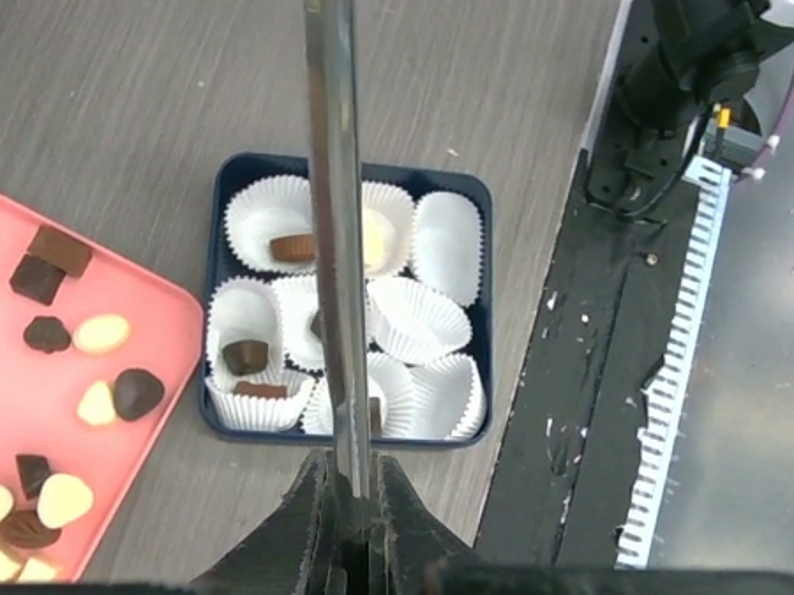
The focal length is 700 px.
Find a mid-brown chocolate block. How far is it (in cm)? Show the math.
Position in the image: (52, 244)
Edge pixels: (34, 236), (87, 265)
Apparent span = sqrt((87 - 34)^2 + (265 - 236)^2) = 60 px
Physical span: about 3.8 cm
Distance = focal length * physical span / apparent span = 700 * 3.8 / 60 = 44.3 cm
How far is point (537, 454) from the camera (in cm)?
50.1
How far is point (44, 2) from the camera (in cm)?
50.0
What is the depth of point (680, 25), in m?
0.440
